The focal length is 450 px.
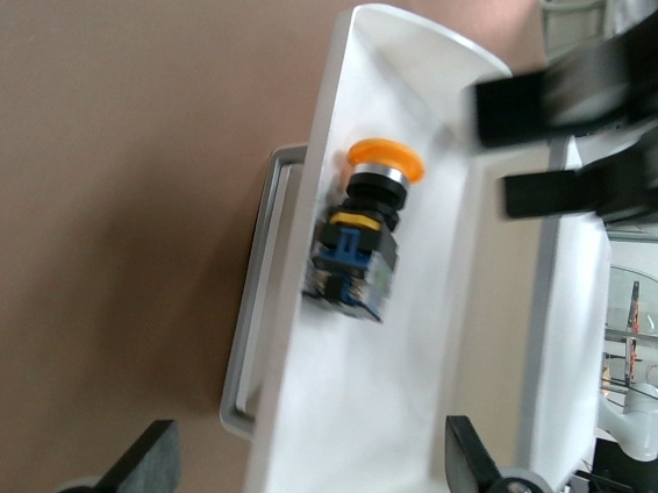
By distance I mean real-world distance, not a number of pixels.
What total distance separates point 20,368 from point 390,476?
0.258m

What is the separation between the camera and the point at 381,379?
11.20 inches

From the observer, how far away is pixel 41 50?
0.305 metres

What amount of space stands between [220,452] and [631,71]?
0.452m

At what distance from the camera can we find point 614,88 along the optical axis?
0.161 metres

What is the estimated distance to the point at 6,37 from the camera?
0.290m

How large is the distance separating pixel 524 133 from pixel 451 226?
15.6 cm

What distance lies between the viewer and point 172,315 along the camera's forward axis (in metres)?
0.396

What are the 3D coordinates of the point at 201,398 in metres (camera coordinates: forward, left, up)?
(0.426, 0.120, -0.144)

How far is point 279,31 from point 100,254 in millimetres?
292

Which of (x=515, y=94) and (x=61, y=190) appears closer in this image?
(x=515, y=94)

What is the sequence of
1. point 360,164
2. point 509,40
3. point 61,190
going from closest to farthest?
point 360,164, point 61,190, point 509,40

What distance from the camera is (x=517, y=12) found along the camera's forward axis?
1134 millimetres

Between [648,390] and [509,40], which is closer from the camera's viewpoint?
[509,40]

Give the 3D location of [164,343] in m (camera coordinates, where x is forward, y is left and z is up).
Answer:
(0.392, 0.142, -0.084)

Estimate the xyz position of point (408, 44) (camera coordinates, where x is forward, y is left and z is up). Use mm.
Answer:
(268, -47, 120)

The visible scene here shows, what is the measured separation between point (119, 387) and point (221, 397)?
110 millimetres

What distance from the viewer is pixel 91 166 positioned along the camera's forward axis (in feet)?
1.099

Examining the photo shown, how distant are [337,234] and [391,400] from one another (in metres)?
0.133

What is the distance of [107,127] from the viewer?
1.123ft

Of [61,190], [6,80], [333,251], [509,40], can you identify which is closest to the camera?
[333,251]

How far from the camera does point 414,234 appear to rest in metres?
0.307
